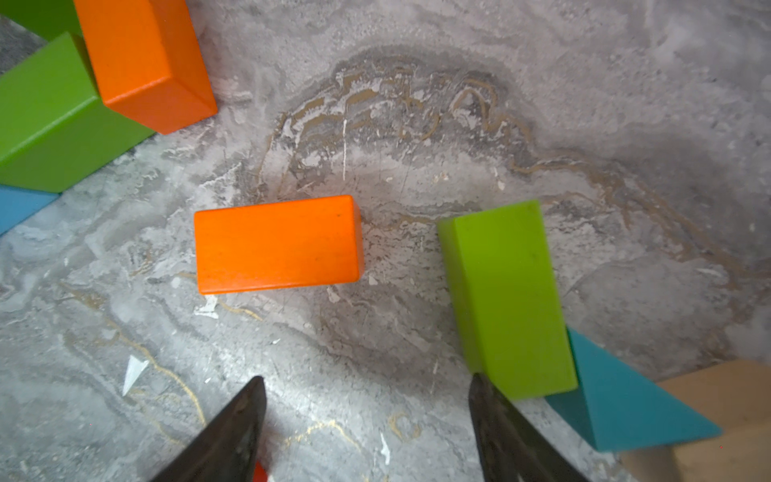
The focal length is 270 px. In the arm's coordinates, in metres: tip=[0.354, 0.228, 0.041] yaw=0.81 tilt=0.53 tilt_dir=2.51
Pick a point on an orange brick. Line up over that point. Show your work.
Orange brick: pixel (278, 244)
Spot straight below the gripper: (376, 360)
Error right in the image ≈ -0.035 m
Error up in the image ≈ 0.048 m
Image right, in the arm's axes = (cos(yaw), sin(yaw)) = (cos(0.81), sin(0.81)) = (0.689, 0.724)
Image up, in the arm's axes = (-sin(yaw), cos(yaw)) = (-0.724, 0.689)
Move = error right × image right + error up × image up = -0.035 × (0.689, 0.724) + 0.048 × (-0.724, 0.689) = (-0.059, 0.008) m
Goal = tip + move = (0.354, 0.228) + (-0.059, 0.008) = (0.295, 0.236) m
Distance to move = √((-0.059)² + 0.008²) = 0.060 m
Lined up already (within 0.02 m)? 0.060 ≥ 0.02, so no
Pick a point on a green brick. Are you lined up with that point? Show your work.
Green brick: pixel (506, 296)
Spot straight below the gripper: (376, 360)
Error right in the image ≈ 0.047 m
Error up in the image ≈ 0.032 m
Image right, in the arm's axes = (cos(yaw), sin(yaw)) = (cos(0.81), sin(0.81)) = (0.689, 0.724)
Image up, in the arm's axes = (-sin(yaw), cos(yaw)) = (-0.724, 0.689)
Move = error right × image right + error up × image up = 0.047 × (0.689, 0.724) + 0.032 × (-0.724, 0.689) = (0.009, 0.056) m
Goal = tip + move = (0.354, 0.228) + (0.009, 0.056) = (0.363, 0.284) m
Distance to move = √(0.009² + 0.056²) = 0.057 m
Lined up (within 0.02 m)? 0.057 ≥ 0.02, so no
